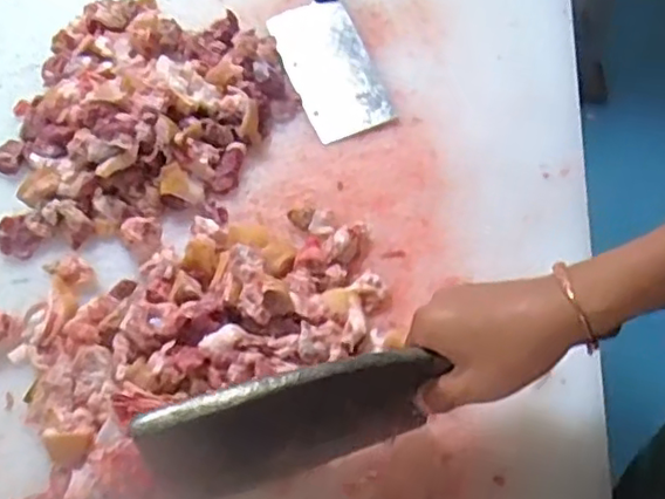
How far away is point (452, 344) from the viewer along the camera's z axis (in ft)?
1.599

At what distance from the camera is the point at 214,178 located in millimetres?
682

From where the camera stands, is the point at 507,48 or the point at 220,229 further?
the point at 507,48

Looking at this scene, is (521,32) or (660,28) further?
(660,28)

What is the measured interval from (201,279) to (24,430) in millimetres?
181

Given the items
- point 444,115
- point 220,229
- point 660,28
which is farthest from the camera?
point 660,28

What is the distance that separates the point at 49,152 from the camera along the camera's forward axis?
27.00 inches

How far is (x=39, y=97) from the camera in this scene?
0.718 m

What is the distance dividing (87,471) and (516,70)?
0.547 meters

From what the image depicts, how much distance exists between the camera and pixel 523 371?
0.473 meters

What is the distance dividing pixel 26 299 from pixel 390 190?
0.337 metres

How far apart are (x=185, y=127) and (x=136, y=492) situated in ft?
1.066

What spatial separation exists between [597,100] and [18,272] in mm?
1452

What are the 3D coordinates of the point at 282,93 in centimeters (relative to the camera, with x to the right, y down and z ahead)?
(-4.9, -15.5, 71.6)

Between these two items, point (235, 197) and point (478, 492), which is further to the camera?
point (235, 197)

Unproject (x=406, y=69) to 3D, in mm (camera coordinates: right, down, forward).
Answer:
(77, -186, 743)

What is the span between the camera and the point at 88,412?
0.566 metres

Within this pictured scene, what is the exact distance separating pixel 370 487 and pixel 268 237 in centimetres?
22.8

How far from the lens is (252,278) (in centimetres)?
58.9

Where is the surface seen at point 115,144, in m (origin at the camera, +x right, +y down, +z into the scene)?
(-0.192, -0.093, 0.644)

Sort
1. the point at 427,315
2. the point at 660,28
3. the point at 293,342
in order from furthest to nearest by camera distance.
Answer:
the point at 660,28, the point at 293,342, the point at 427,315

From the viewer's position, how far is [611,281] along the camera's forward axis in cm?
44.8

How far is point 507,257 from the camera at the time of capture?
2.109 feet
